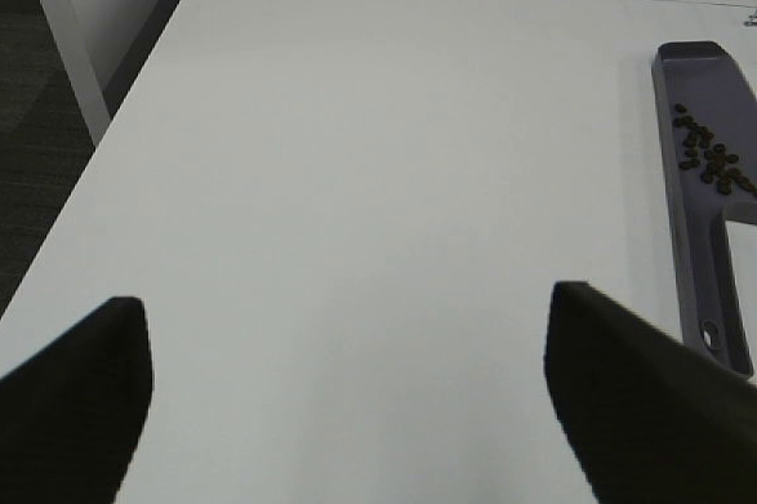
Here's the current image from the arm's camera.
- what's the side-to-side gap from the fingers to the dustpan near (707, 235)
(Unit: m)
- Right 0.255 meters.
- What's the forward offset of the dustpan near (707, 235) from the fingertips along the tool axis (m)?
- 0.291 meters.
